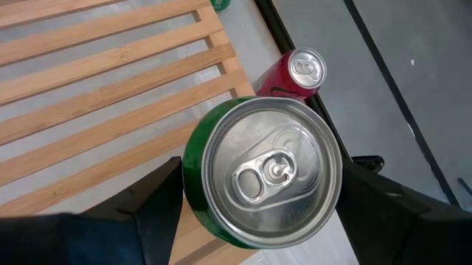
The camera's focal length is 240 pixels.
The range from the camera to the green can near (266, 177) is 88 mm.
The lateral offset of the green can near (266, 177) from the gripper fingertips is 1 mm right.
